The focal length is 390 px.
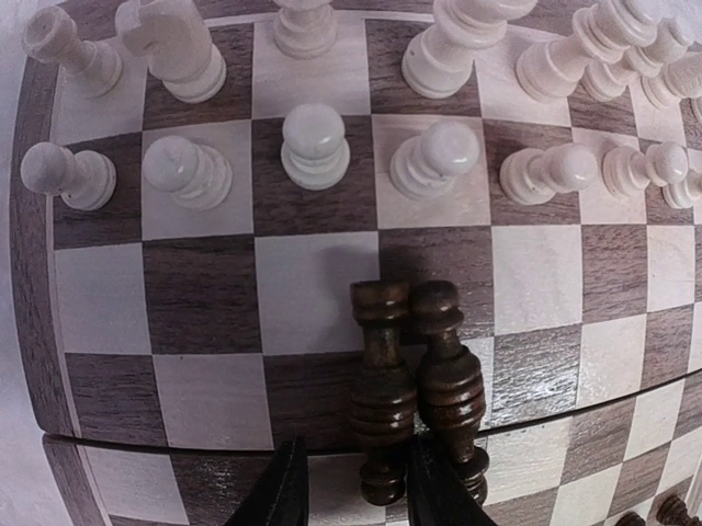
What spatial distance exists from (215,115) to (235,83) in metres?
0.010

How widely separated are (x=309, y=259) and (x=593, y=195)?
0.086m

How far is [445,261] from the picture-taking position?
0.319 feet

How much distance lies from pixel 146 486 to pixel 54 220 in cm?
8.4

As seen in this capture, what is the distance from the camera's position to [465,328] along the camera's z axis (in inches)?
3.88

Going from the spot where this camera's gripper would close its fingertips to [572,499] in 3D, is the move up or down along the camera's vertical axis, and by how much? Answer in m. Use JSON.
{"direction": "down", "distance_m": 0.034}

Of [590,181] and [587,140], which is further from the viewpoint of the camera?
[587,140]

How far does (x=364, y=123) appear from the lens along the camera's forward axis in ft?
0.309

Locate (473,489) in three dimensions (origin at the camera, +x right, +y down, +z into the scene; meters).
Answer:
(0.032, 0.060, 0.087)

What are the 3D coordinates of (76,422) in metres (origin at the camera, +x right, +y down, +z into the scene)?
(-0.084, 0.049, 0.091)

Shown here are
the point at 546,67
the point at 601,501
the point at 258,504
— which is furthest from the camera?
the point at 601,501

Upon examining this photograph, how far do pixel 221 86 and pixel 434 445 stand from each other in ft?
0.346

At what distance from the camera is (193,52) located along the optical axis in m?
0.070

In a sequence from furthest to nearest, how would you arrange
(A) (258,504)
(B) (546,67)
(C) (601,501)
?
(C) (601,501)
(B) (546,67)
(A) (258,504)

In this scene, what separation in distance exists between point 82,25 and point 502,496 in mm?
203

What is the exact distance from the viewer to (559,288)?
0.101m

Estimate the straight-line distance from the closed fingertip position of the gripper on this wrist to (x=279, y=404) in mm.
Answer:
25

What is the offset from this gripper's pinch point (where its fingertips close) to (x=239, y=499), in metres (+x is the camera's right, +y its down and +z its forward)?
(-0.034, 0.018, 0.002)

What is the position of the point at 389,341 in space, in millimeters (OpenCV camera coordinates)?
(8, 17, 85)

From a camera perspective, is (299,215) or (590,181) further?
(299,215)

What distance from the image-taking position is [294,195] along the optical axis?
0.094 m

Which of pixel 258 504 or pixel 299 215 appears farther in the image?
pixel 299 215

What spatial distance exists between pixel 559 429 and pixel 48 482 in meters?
0.175

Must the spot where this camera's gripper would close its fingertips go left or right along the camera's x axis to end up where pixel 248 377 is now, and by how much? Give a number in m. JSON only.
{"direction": "left", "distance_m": 0.028}

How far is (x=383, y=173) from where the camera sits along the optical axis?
95mm

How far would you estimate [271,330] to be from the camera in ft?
0.310

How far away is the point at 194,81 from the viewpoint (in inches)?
3.21
